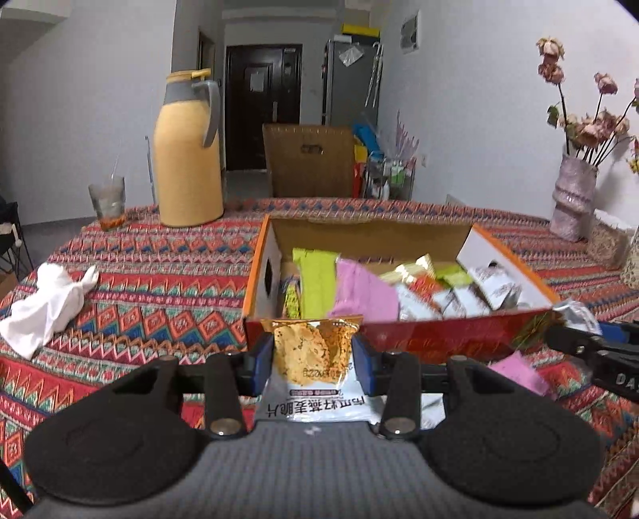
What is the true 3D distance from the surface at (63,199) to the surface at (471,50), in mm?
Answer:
3841 millimeters.
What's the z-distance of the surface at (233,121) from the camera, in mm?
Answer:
4297 millimeters.
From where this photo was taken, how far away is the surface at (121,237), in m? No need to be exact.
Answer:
0.50 meters.
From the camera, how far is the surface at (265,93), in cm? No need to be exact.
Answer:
414 centimeters.
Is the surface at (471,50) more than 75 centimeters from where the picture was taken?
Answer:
Yes.
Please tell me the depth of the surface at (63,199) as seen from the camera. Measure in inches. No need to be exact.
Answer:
93 inches.
